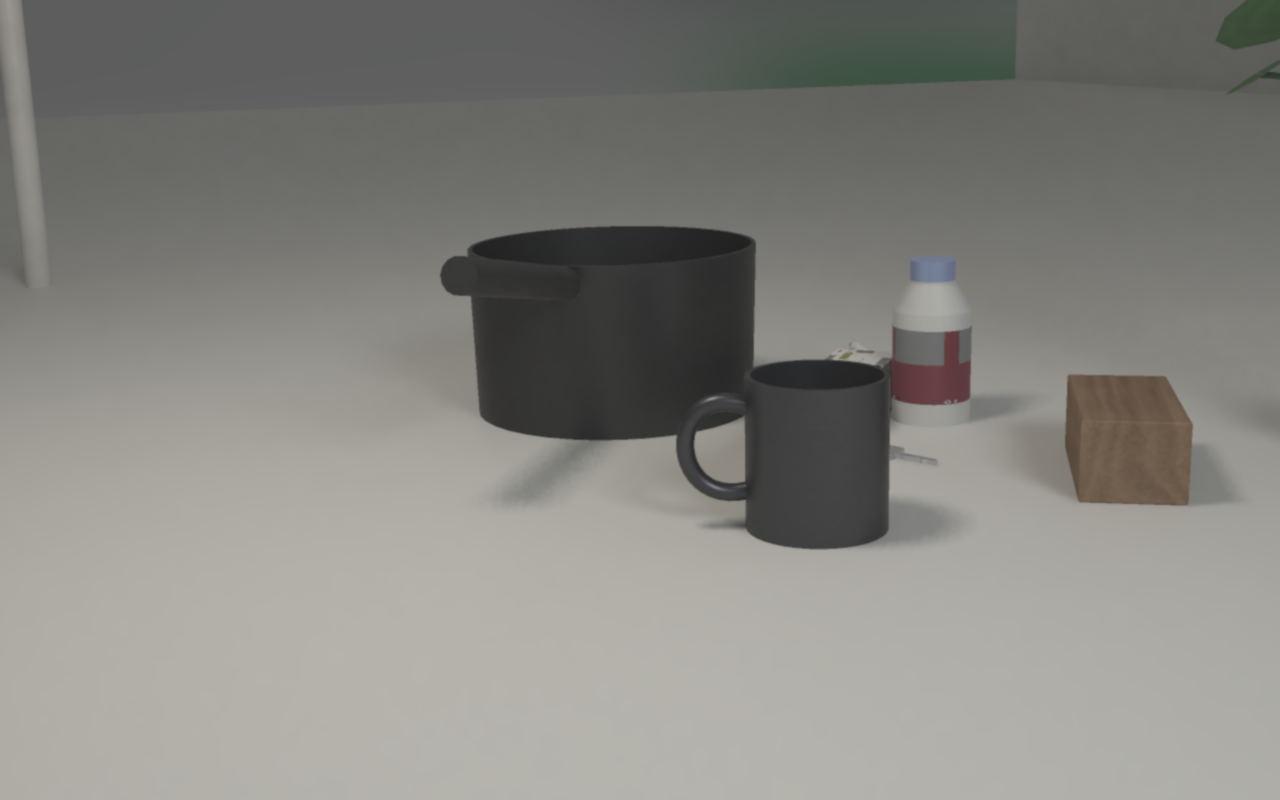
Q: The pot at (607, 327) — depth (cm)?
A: Approximately 104.0 cm.
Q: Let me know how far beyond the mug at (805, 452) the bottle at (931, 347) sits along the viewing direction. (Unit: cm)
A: Approximately 23.5 cm.
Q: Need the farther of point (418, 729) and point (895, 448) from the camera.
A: Point (895, 448).
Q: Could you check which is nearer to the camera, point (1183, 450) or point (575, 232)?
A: Point (1183, 450).
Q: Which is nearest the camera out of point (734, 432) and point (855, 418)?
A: Point (855, 418).
